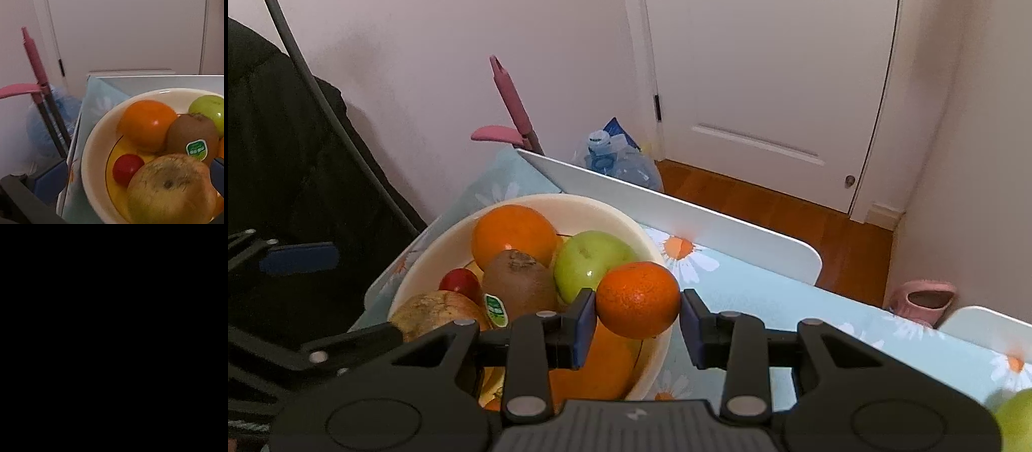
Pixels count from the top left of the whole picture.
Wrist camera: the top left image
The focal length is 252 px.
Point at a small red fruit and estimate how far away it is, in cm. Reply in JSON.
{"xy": [127, 168], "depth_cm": 22.7}
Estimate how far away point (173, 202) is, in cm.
16.2
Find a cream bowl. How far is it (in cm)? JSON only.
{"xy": [95, 141], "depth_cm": 25.2}
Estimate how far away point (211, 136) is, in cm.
22.0
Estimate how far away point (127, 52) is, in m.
1.28
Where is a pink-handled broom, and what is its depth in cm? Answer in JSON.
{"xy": [34, 63], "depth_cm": 41.4}
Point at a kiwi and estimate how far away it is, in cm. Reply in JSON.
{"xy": [193, 136], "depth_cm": 21.7}
